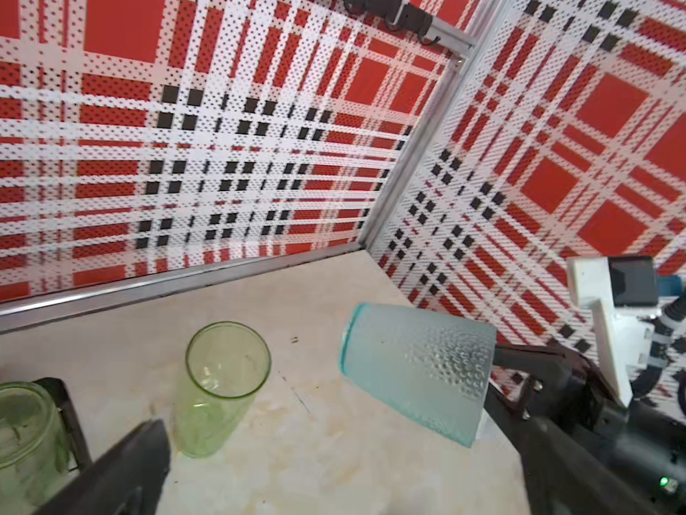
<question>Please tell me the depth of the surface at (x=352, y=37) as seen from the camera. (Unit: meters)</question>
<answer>I'd estimate 0.524 m.</answer>
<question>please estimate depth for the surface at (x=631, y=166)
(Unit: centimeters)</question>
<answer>About 55.8 cm from the camera.</answer>
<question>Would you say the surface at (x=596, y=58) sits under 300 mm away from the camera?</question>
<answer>no</answer>
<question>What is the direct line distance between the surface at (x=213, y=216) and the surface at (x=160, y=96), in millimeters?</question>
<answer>approx 225 mm</answer>
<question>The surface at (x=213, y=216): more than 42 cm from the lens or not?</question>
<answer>yes</answer>
